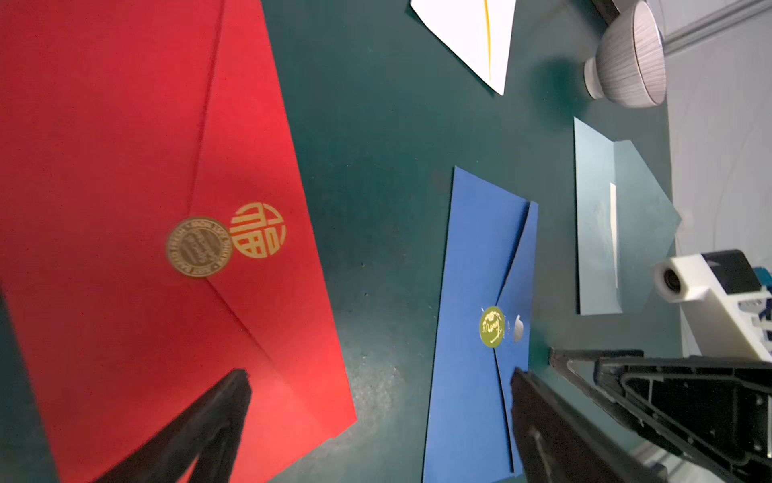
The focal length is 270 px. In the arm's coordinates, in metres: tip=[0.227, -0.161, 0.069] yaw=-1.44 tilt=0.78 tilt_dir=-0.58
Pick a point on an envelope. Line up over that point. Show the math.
Envelope: at (146, 138)
Going straight down, the gripper lands at: (321, 342)
Offset right in the image ~ -0.078 m
Offset up in the image ~ 0.089 m
Image right, in the arm's axes = (cos(yaw), sin(yaw)) = (cos(-1.44), sin(-1.44)) = (0.130, -0.991)
Image up, in the arm's axes = (-sin(yaw), cos(yaw)) = (0.991, 0.130)
Move = offset right * image right + offset up * image up = -0.078 * (0.130, -0.991) + 0.089 * (0.991, 0.130) = (0.078, 0.089) m
Goal = tip + move = (0.227, -0.161) + (0.078, 0.089) = (0.305, -0.072) m
Length of the move = sqrt(0.078**2 + 0.089**2) = 0.118 m
Lined up before the move (within 0.02 m)? 0.118 >= 0.02, so no
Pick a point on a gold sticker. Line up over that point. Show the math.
Gold sticker: at (491, 320)
Going straight down, the gripper lands at: (321, 342)
Offset right in the image ~ 0.144 m
Offset up in the image ~ -0.006 m, ignoring height (the point only appears above the landing spot because of the viewpoint)
Image right, in the arm's axes = (cos(yaw), sin(yaw)) = (cos(-1.44), sin(-1.44)) = (0.130, -0.991)
Image up, in the arm's axes = (-sin(yaw), cos(yaw)) = (0.991, 0.130)
Move = offset right * image right + offset up * image up = 0.144 * (0.130, -0.991) + (-0.006) * (0.991, 0.130) = (0.013, -0.143) m
Goal = tip + move = (0.227, -0.161) + (0.013, -0.143) = (0.240, -0.304) m
Length of the move = sqrt(0.013**2 + (-0.143)**2) = 0.144 m
Lined up before the move (within 0.02 m)? 0.144 >= 0.02, so no
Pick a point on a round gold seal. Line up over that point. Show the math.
Round gold seal: at (199, 247)
Going straight down, the gripper lands at: (321, 342)
Offset right in the image ~ -0.057 m
Offset up in the image ~ 0.047 m
Image right, in the arm's axes = (cos(yaw), sin(yaw)) = (cos(-1.44), sin(-1.44)) = (0.130, -0.991)
Image up, in the arm's axes = (-sin(yaw), cos(yaw)) = (0.991, 0.130)
Move = offset right * image right + offset up * image up = -0.057 * (0.130, -0.991) + 0.047 * (0.991, 0.130) = (0.039, 0.063) m
Goal = tip + move = (0.227, -0.161) + (0.039, 0.063) = (0.266, -0.098) m
Length of the move = sqrt(0.039**2 + 0.063**2) = 0.074 m
Lined up before the move (within 0.02 m)? 0.074 >= 0.02, so no
